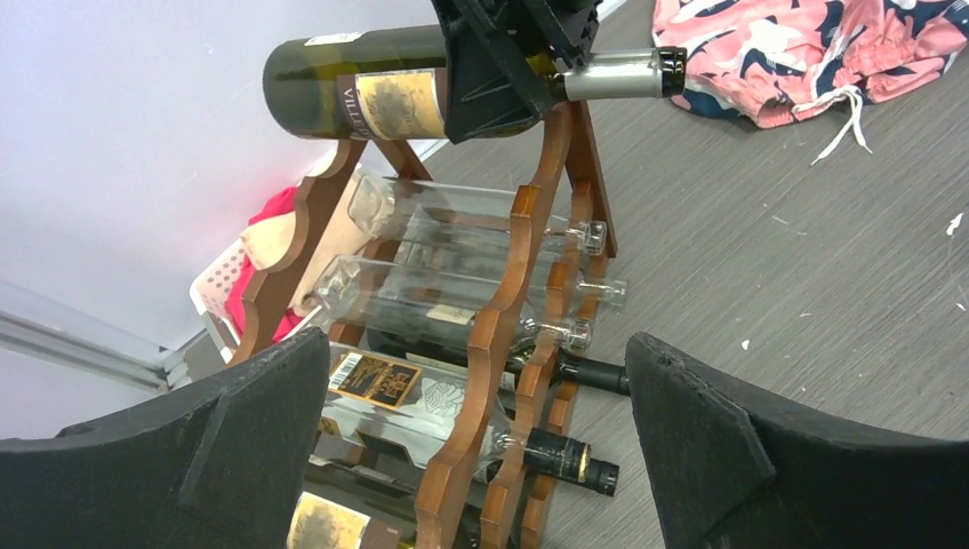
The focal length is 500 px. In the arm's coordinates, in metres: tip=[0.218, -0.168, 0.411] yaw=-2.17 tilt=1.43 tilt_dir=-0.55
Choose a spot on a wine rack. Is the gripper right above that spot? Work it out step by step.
Wine rack: at (503, 332)
Where the gripper would land: (611, 498)
Offset right in the picture ~ -0.035 m
Offset up in the picture ~ 0.072 m
Picture right, in the arm's axes = (cos(yaw), sin(yaw)) = (cos(-2.17), sin(-2.17)) = (-0.564, -0.826)
Picture up, in the arm's axes = (-sin(yaw), cos(yaw)) = (0.826, -0.564)
Move = offset right * picture right + offset up * picture up = -0.035 * (-0.564, -0.826) + 0.072 * (0.826, -0.564) = (0.079, -0.012) m
Goal = tip + move = (0.218, -0.168) + (0.079, -0.012) = (0.297, -0.180) m
Distance to move = sqrt(0.079**2 + (-0.012)**2) = 0.080 m
Lined up (within 0.02 m)? 0.080 >= 0.02, so no
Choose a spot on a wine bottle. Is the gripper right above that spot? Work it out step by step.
Wine bottle: at (342, 89)
Where the gripper would land: (611, 498)
Offset right in the picture ~ -0.118 m
Offset up in the picture ~ 0.224 m
Picture right, in the arm's axes = (cos(yaw), sin(yaw)) = (cos(-2.17), sin(-2.17)) = (-0.564, -0.826)
Picture up, in the arm's axes = (-sin(yaw), cos(yaw)) = (0.826, -0.564)
Move = offset right * picture right + offset up * picture up = -0.118 * (-0.564, -0.826) + 0.224 * (0.826, -0.564) = (0.252, -0.029) m
Goal = tip + move = (0.218, -0.168) + (0.252, -0.029) = (0.470, -0.197) m
Distance to move = sqrt(0.252**2 + (-0.029)**2) = 0.254 m
Lined up (within 0.02 m)? 0.254 >= 0.02, so no
